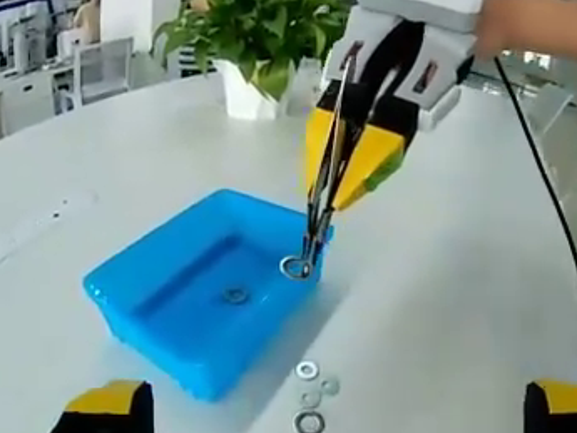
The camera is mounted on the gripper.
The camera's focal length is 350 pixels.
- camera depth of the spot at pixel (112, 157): 54.1 centimeters
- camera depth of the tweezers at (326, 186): 18.2 centimeters
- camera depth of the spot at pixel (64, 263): 31.0 centimeters
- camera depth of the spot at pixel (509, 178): 53.1 centimeters
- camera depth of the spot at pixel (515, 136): 78.7 centimeters
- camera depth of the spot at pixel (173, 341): 24.0 centimeters
